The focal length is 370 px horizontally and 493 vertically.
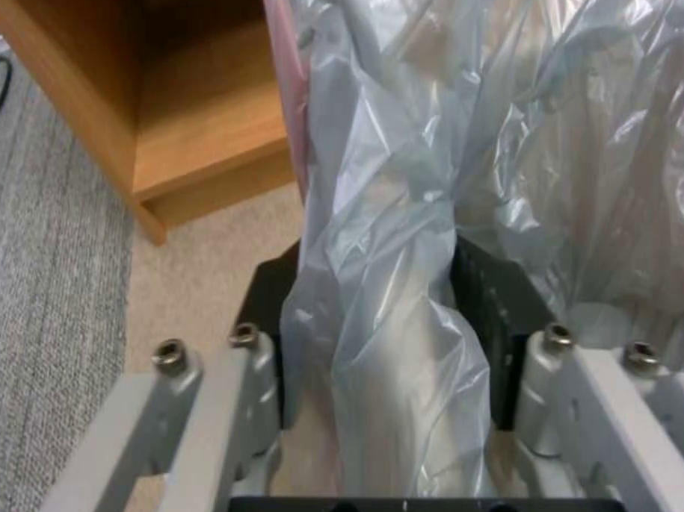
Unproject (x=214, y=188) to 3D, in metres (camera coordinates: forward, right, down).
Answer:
(0.437, -0.152, -0.061)

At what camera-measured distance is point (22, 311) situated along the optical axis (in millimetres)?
441

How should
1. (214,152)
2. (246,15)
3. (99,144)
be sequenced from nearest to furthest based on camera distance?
1. (99,144)
2. (214,152)
3. (246,15)

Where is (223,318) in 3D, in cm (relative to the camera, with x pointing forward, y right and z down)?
(40.2, -12.9, 5.1)

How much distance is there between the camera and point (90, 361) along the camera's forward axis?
1.318 ft

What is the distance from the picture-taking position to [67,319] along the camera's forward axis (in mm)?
429

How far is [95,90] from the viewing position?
1.211 feet

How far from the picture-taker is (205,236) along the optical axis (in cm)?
45.0

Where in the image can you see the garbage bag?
(392, 230)

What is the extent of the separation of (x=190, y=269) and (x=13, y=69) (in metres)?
0.55

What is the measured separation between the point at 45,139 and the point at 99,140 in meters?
0.32

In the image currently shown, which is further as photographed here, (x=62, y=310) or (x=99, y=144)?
(x=62, y=310)

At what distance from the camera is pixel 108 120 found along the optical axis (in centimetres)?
38.1

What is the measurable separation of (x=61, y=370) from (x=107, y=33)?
0.950ft

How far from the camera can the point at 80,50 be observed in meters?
0.36

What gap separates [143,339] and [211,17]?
1.155 ft

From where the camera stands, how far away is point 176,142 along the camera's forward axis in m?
0.42

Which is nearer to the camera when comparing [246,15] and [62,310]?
[62,310]
